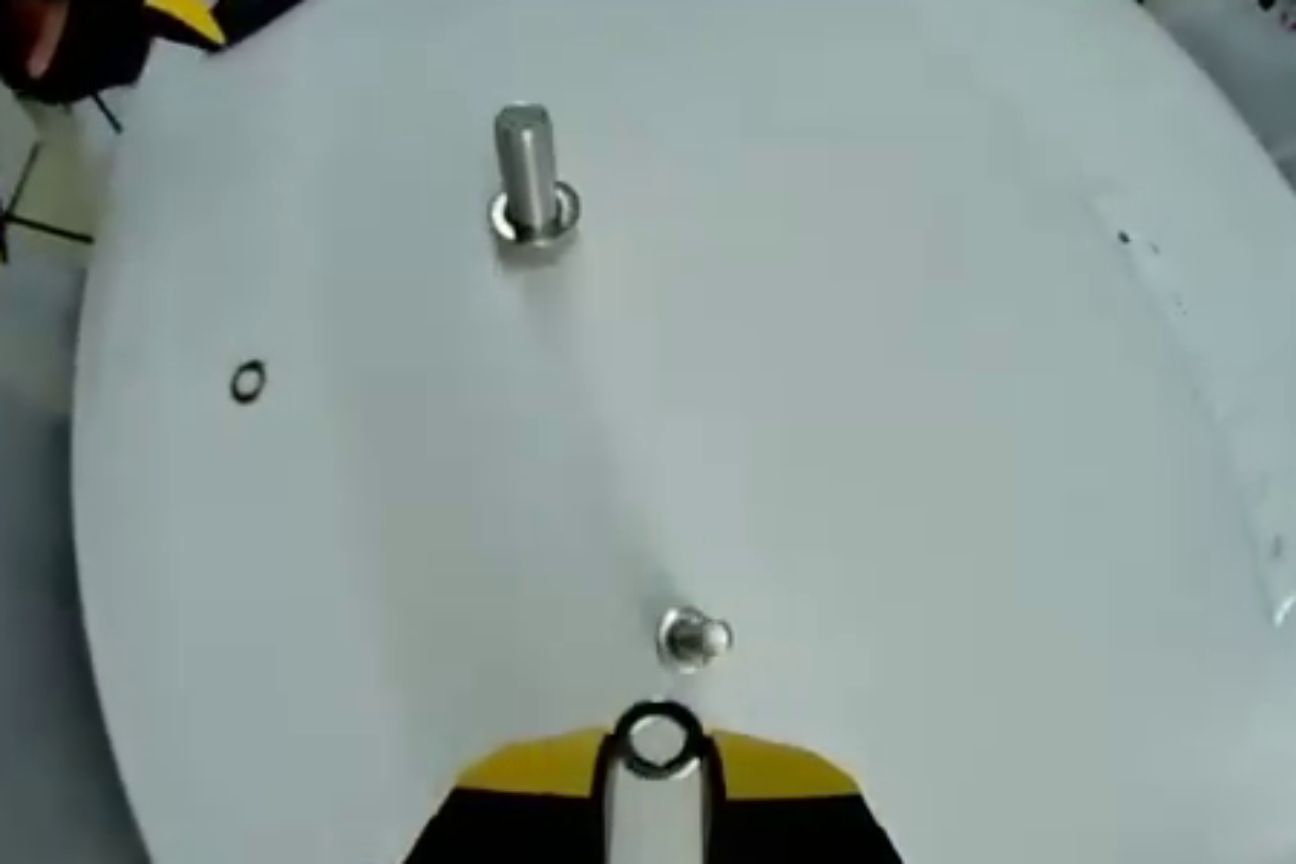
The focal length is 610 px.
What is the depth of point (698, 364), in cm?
22.1
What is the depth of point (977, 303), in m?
0.237
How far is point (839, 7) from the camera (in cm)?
30.6
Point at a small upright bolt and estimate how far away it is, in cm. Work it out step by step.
Position in the image: (689, 632)
Edges: (658, 639), (732, 639)
Size in the image = 732 - 658 = 74 px
True size ≈ 2.4 cm
Distance = focal length × true size / size in the image = 610 × 2.4 / 74 = 19.8 cm
